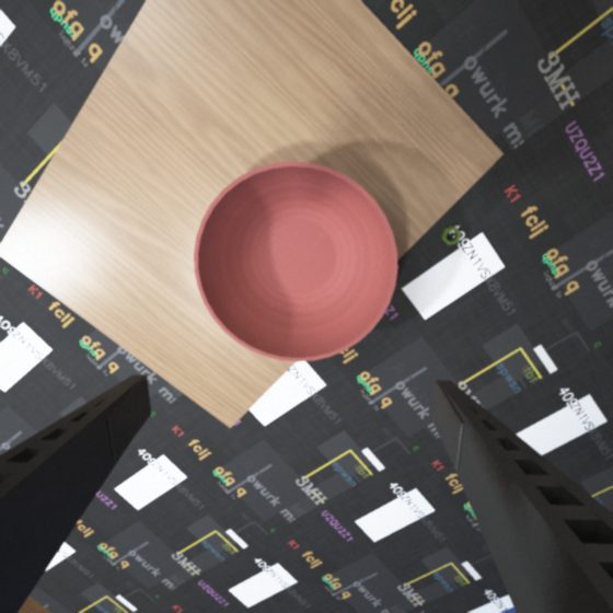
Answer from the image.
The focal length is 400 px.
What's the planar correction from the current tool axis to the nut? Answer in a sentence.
Pointing the fingers straight at the nut calls for a shift of 11.6cm right and 3.3cm up.
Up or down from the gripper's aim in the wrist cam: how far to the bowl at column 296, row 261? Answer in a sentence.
In end-effector coordinates, the vertical delta from the gripper's pointing axis to the bowl is 1.5cm up.
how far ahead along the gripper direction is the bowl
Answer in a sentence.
Looking down the gripper's axis, the fingertips are behind the bowl by 19.7cm.
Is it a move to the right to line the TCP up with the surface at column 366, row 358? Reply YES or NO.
YES.
